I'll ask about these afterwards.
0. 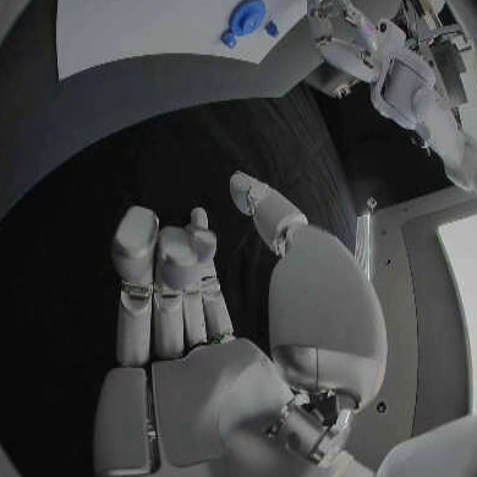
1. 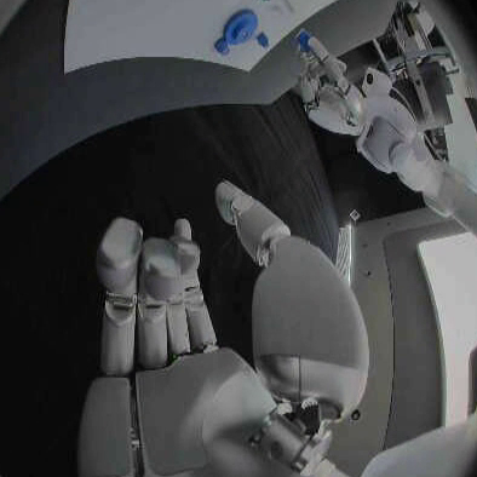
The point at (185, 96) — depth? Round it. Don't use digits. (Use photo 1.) Thirty-one centimetres.
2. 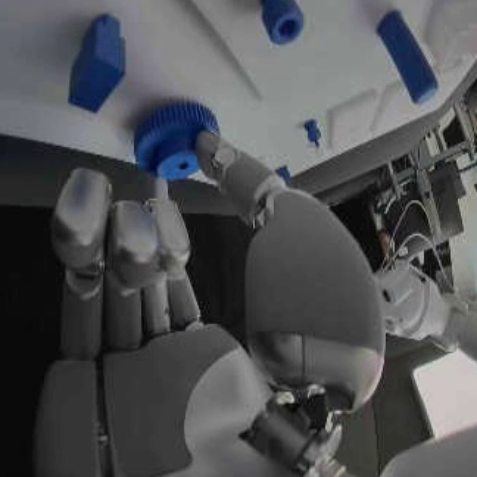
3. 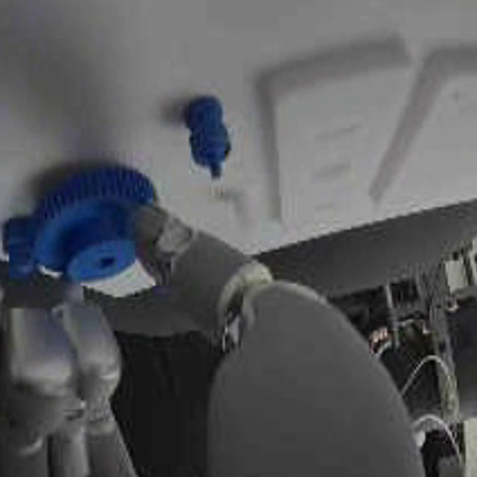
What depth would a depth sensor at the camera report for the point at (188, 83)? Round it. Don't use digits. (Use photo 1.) Twenty-eight centimetres.
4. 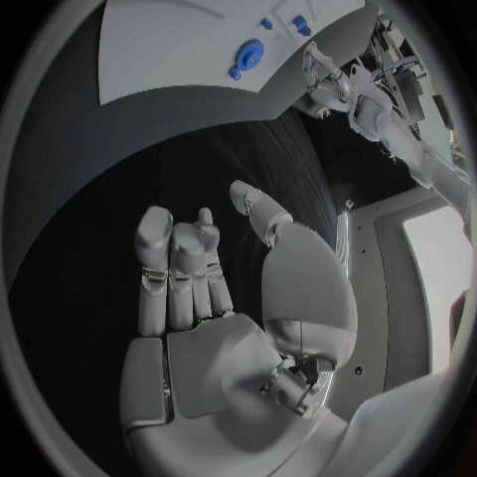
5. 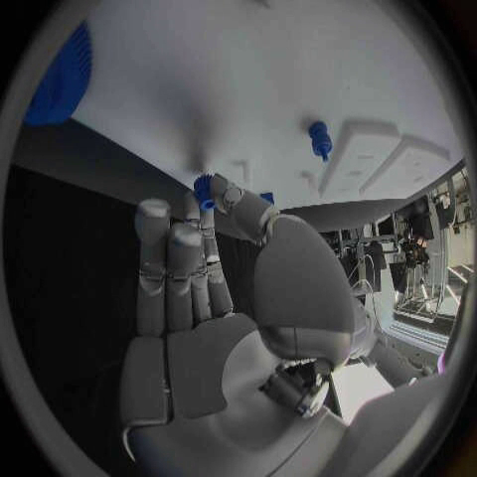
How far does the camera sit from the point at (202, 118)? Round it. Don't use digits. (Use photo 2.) Eleven centimetres.
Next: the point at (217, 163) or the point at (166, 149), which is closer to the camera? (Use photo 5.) The point at (166, 149).
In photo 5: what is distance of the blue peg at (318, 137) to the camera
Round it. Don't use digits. Seven centimetres.
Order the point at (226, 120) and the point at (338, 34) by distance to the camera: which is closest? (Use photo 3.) The point at (338, 34).
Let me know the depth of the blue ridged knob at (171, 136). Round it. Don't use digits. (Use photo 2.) Eleven centimetres.
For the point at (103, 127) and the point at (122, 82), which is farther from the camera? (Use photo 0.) The point at (103, 127).
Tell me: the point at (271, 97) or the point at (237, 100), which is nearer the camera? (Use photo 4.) The point at (237, 100).
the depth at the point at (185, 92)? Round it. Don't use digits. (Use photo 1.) Thirty centimetres.
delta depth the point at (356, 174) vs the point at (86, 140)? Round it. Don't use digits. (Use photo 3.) Six centimetres.
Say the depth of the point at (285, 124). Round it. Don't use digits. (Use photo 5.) Seven centimetres.
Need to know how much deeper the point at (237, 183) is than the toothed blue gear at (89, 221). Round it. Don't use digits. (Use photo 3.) Four centimetres.
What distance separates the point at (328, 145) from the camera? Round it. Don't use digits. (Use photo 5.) Seven centimetres.
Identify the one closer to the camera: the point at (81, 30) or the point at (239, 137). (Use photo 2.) The point at (81, 30).
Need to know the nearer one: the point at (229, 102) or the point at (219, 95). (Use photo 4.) The point at (219, 95).
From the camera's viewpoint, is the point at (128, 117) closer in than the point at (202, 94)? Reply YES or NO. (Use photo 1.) YES.
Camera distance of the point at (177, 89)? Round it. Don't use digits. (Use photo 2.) Nine centimetres.
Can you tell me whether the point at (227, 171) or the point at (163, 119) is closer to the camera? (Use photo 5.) The point at (163, 119).
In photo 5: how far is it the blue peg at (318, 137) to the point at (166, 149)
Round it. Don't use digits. Eleven centimetres.
